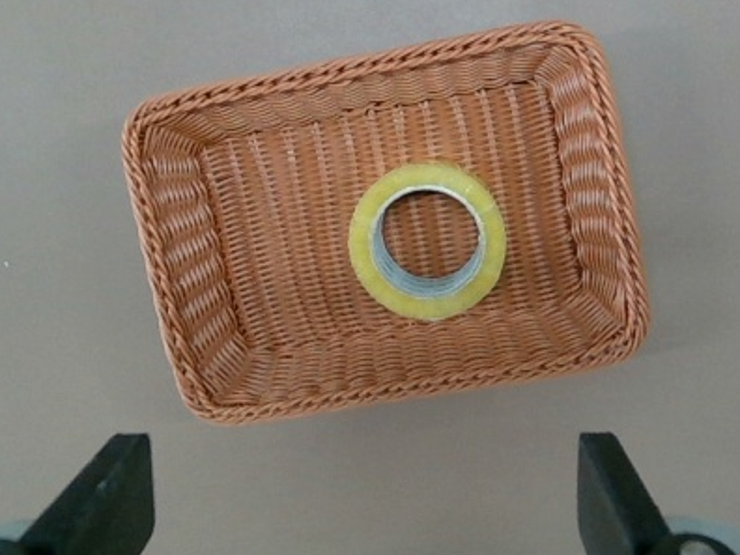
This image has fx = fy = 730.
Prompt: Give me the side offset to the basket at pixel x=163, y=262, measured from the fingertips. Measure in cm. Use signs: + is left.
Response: 16.6

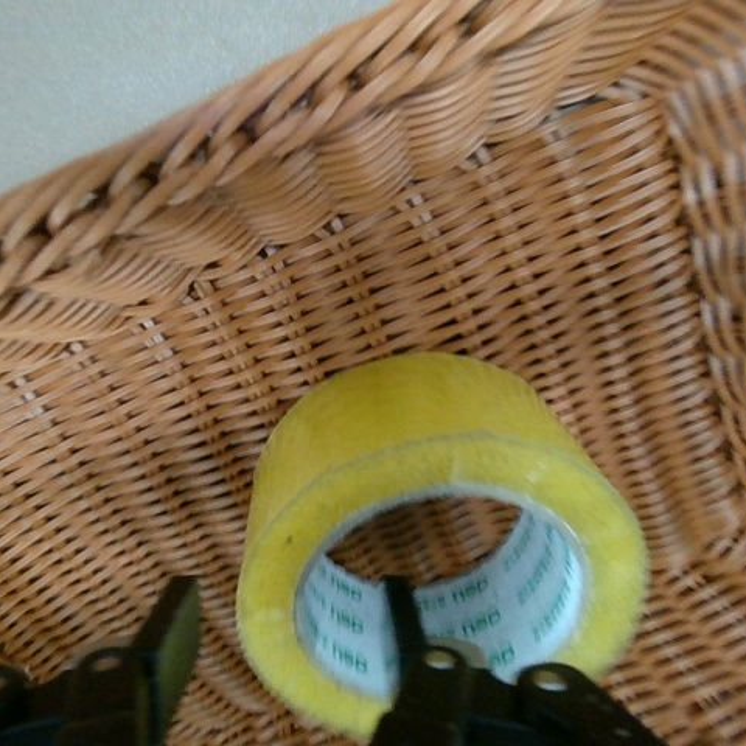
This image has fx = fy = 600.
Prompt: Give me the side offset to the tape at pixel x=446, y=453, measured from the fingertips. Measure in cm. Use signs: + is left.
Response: -3.9

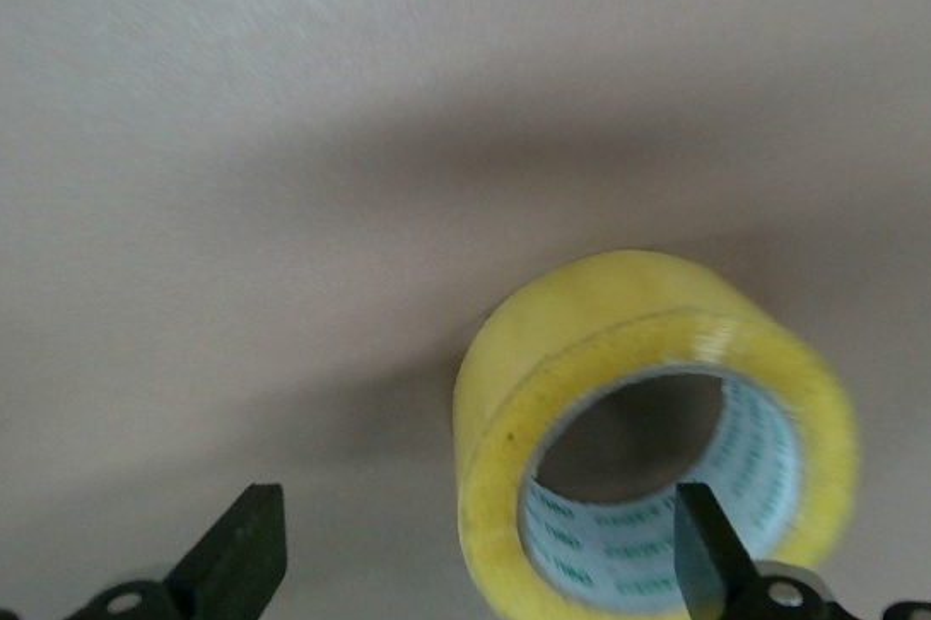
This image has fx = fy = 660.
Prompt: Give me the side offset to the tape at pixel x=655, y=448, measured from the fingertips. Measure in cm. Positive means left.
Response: -5.4

